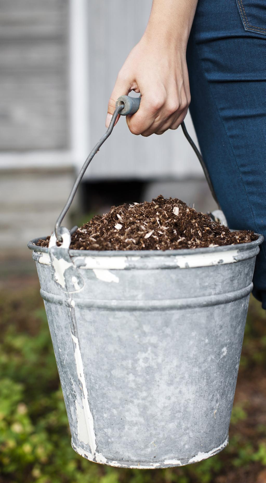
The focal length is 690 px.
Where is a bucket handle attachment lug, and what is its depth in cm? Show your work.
Pixel: (64, 263)
Edges: (60, 227), (71, 291)
Size in the image = √((71 − 60)² + (291 − 227)²) = 65 px
Real size ≈ 7.7 cm
Depth = focal length × real size / size in the image = 690 × 7.7 / 65 = 81.7 cm
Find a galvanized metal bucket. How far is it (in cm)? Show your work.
Pixel: (146, 348)
Edges: (138, 251), (158, 467)
Size in the image = √((158 − 138)² + (467 − 251)²) = 217 px
Real size ≈ 26.2 cm
Depth = focal length × real size / size in the image = 690 × 26.2 / 217 = 83.3 cm
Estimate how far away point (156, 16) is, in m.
0.851
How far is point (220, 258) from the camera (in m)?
0.804
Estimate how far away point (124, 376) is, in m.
0.827
